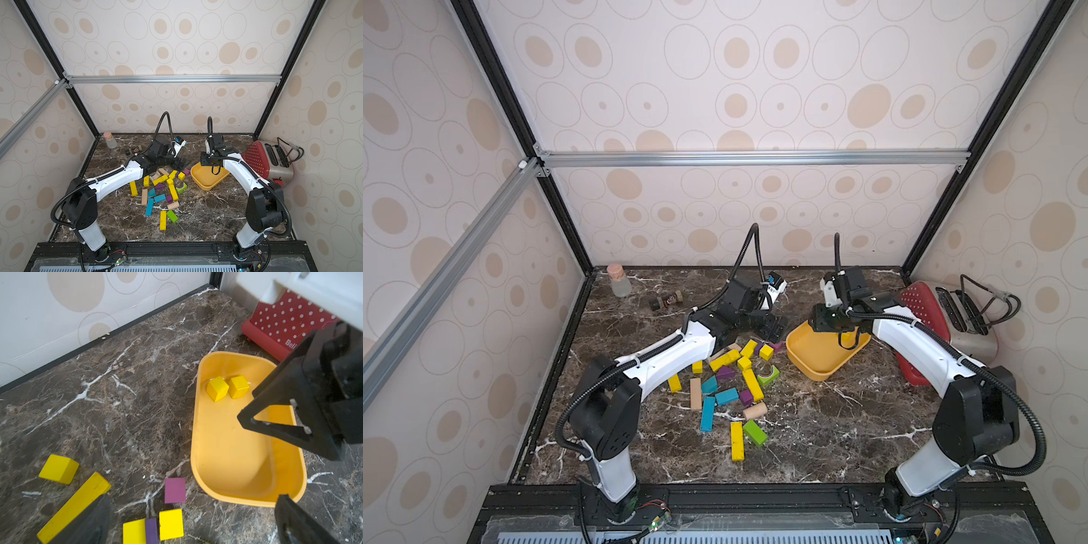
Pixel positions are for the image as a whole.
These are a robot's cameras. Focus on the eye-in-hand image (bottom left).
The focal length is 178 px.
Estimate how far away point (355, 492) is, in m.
0.307
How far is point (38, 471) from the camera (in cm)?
26.9
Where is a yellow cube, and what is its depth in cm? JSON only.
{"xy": [170, 524], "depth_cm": 23.1}
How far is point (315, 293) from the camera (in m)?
0.097
